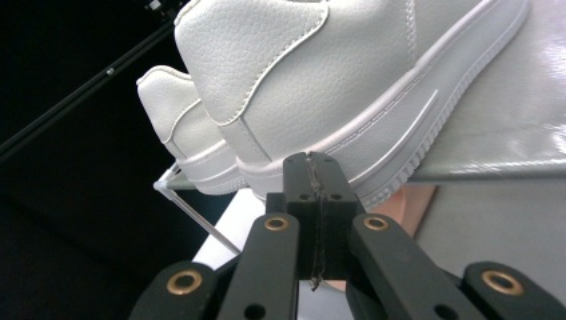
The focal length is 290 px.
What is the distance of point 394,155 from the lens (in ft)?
0.376

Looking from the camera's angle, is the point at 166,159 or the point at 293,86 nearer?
the point at 293,86

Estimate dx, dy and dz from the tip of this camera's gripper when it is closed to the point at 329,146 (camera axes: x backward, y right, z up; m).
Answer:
(-0.004, 0.010, 0.012)

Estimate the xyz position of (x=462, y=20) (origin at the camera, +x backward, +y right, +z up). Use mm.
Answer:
(-114, 71, 55)

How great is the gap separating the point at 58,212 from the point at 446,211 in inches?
45.42

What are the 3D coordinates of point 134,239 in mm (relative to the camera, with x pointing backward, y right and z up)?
(-1154, -593, -319)

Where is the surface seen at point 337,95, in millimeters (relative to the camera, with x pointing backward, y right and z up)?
(-107, 20, 24)

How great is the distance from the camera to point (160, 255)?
4.042ft

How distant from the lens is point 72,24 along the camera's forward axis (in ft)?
3.284

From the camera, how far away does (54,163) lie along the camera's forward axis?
96.2 centimetres

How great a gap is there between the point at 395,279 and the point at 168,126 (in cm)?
17.1

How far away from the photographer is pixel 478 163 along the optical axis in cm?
11.5

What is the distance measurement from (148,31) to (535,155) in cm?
137.6

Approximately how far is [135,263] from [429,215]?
1177 millimetres

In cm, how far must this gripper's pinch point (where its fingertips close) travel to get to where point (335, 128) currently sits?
2.3

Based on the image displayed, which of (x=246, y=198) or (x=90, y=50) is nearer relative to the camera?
(x=246, y=198)

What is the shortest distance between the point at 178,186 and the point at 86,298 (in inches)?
40.68

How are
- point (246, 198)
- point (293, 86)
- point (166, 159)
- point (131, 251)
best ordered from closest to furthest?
1. point (293, 86)
2. point (246, 198)
3. point (131, 251)
4. point (166, 159)

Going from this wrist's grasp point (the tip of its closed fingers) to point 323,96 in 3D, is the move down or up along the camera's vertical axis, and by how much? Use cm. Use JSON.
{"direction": "up", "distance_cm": 3.0}

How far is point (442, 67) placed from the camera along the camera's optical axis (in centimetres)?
11.5

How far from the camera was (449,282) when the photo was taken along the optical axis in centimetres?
5.2

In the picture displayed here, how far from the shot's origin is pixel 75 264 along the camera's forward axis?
1.004 meters

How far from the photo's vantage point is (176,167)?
1.148 ft

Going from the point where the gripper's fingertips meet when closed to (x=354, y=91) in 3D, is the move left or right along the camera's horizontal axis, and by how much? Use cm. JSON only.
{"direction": "right", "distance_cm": 1.8}

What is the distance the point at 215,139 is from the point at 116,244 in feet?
3.754

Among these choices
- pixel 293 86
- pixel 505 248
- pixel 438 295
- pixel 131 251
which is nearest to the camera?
pixel 438 295

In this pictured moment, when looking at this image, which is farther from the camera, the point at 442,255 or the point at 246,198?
the point at 246,198
